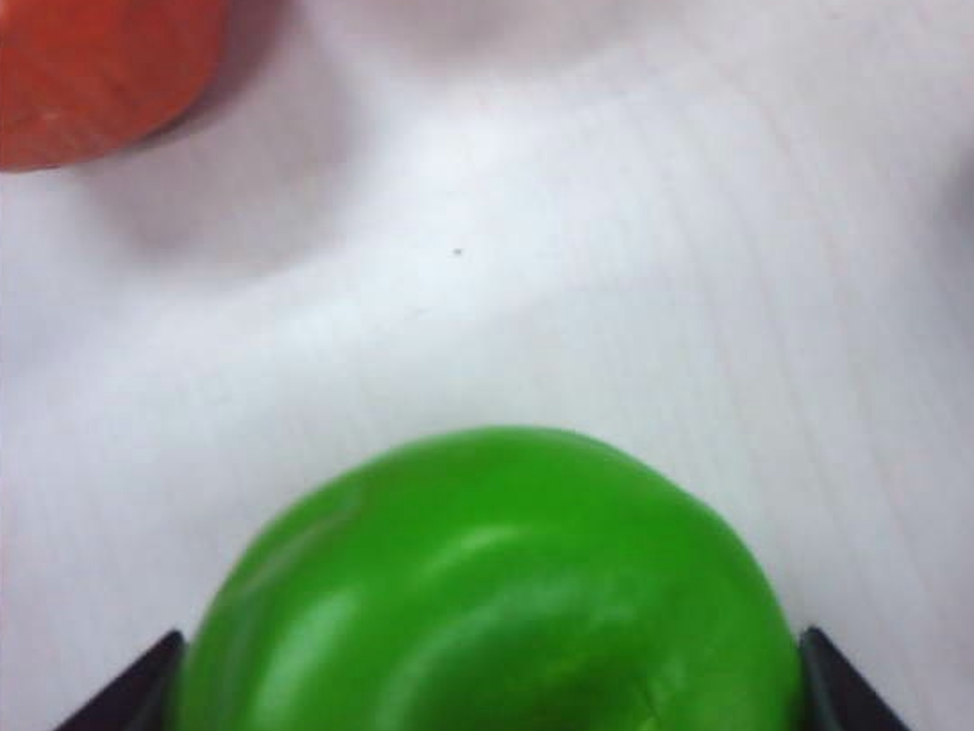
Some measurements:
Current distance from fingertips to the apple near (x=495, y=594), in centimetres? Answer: 1.8 cm
